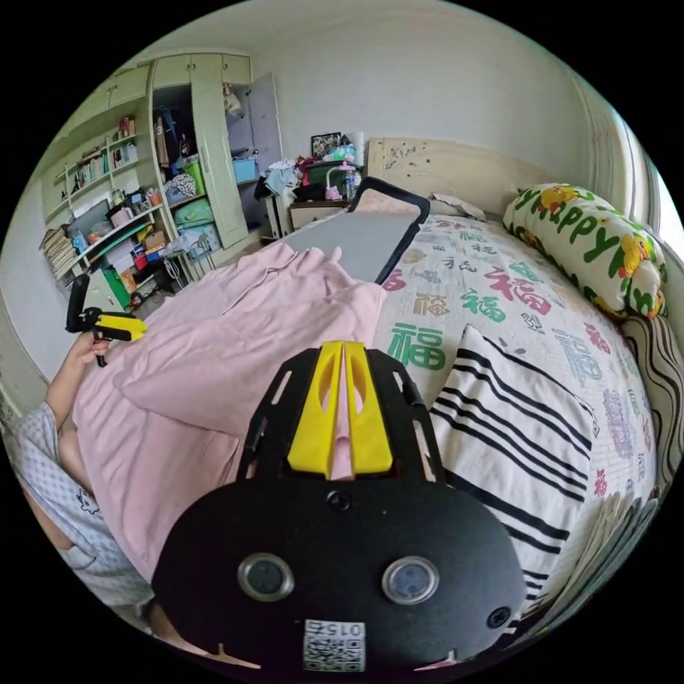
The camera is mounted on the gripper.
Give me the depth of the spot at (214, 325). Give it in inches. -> Approx. 14.7 inches
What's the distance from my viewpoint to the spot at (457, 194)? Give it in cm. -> Approx. 132.2 centimetres
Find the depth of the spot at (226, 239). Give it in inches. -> Approx. 80.5 inches
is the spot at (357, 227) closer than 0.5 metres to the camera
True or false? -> False
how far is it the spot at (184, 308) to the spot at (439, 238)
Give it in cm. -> Approx. 104.5 centimetres
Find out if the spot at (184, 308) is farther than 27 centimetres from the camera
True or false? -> True
